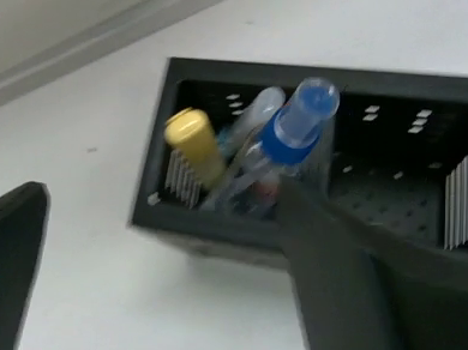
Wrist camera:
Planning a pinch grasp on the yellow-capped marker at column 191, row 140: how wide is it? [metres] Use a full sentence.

For the yellow-capped marker at column 191, row 140, the width is 0.022 metres.

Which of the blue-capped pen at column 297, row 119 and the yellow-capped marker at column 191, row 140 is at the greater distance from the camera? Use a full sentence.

Ranking the blue-capped pen at column 297, row 119 and the yellow-capped marker at column 191, row 140 by depth, the farther comes out as the yellow-capped marker.

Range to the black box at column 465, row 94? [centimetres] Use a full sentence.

The range from the camera to the black box at column 465, row 94 is 23.8 centimetres.

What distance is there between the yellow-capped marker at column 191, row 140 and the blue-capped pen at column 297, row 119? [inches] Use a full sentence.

The vector from the yellow-capped marker at column 191, row 140 to the blue-capped pen at column 297, row 119 has a length of 2.7 inches.

